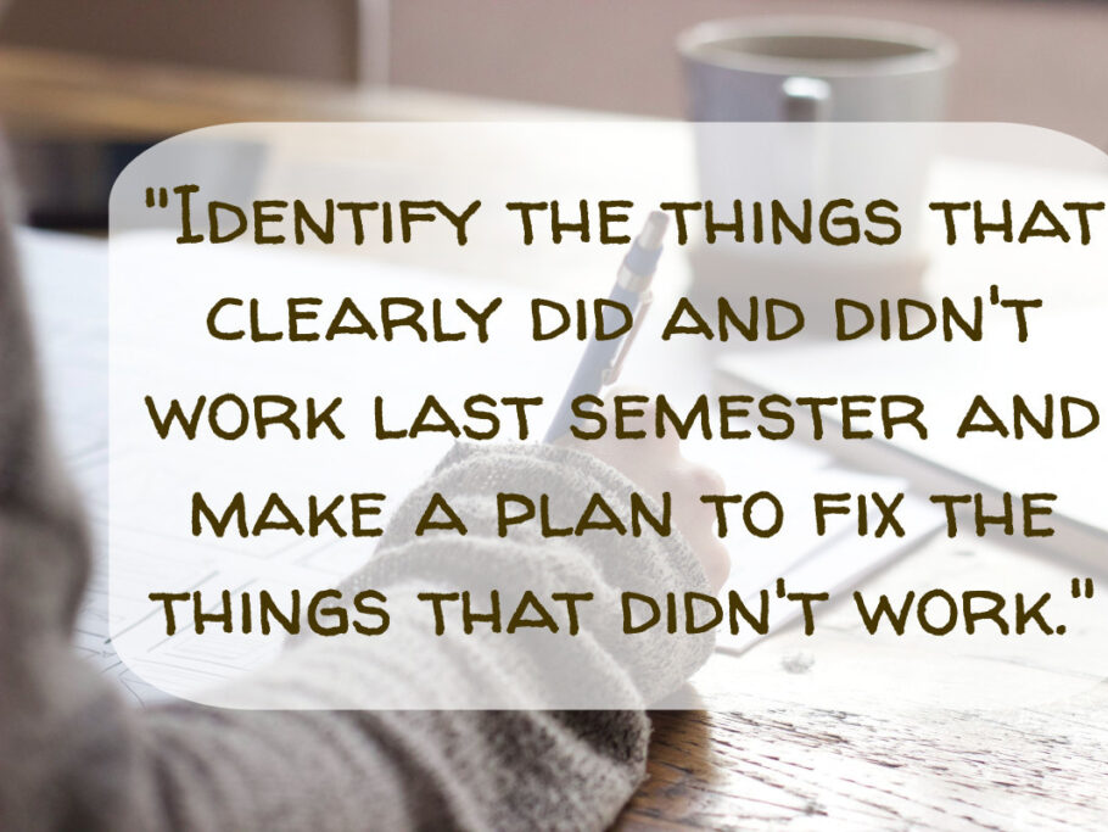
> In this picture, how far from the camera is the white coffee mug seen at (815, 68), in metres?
0.680 metres, roughly.
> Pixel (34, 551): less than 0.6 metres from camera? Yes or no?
Yes.
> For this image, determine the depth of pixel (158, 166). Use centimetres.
Around 88.4 centimetres.
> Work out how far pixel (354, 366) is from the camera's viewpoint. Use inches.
25.6 inches, roughly.
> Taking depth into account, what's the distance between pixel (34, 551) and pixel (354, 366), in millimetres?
approx 284 millimetres
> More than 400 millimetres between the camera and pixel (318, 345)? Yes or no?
Yes.
